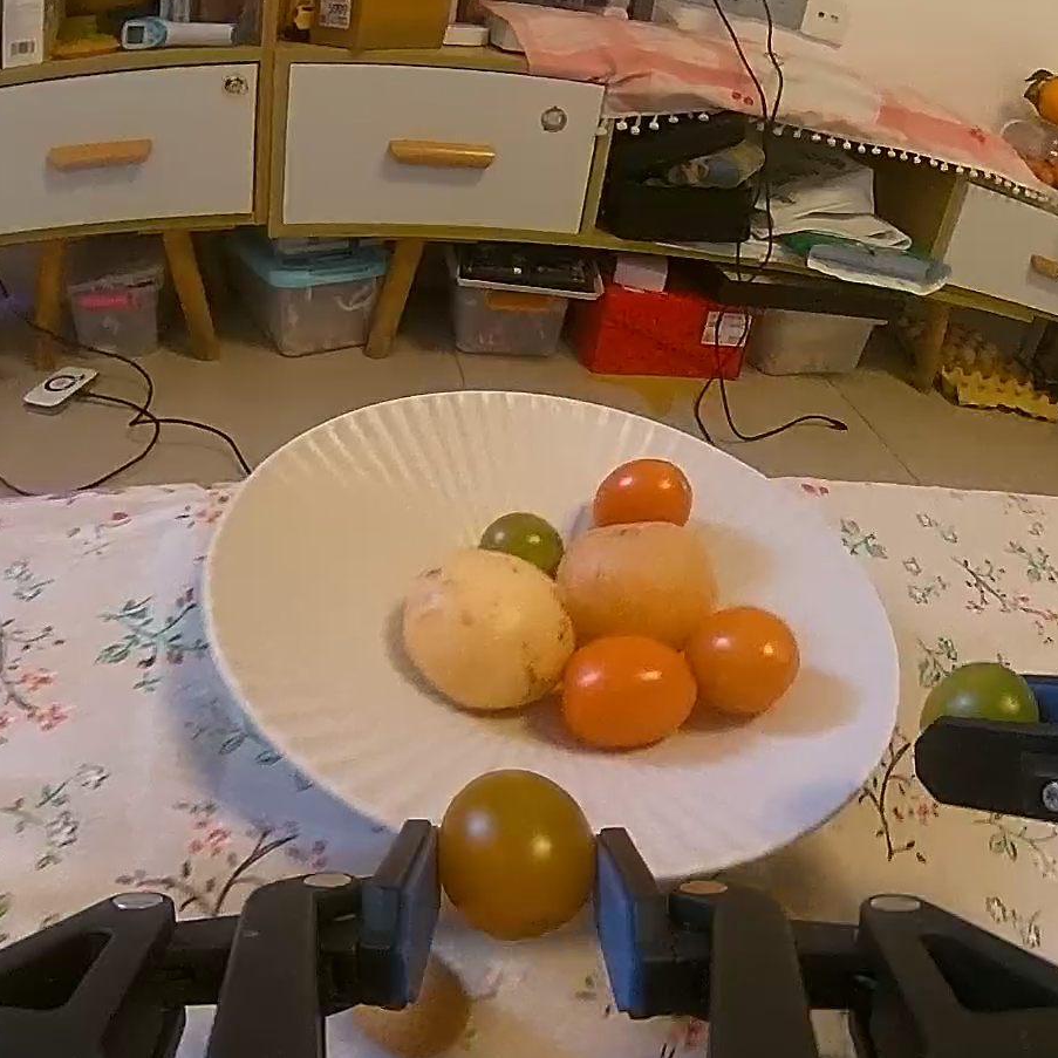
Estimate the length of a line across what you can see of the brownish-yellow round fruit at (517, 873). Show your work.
Actual size ≈ 2.9 cm
Edge pixels: (517, 771), (517, 940)
Size in pixels = 940 − 771 = 169 px
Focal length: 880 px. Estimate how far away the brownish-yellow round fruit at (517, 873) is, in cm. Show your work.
Depth = focal length × actual size ÷ size in pixels = 880 × 2.9 ÷ 169 = 15.1 cm
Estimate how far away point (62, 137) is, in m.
0.759
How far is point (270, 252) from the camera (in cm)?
101.6
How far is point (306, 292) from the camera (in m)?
1.013
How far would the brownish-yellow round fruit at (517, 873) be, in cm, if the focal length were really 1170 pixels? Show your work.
Depth = focal length × actual size ÷ size in pixels = 1170 × 2.9 ÷ 169 = 20.1 cm
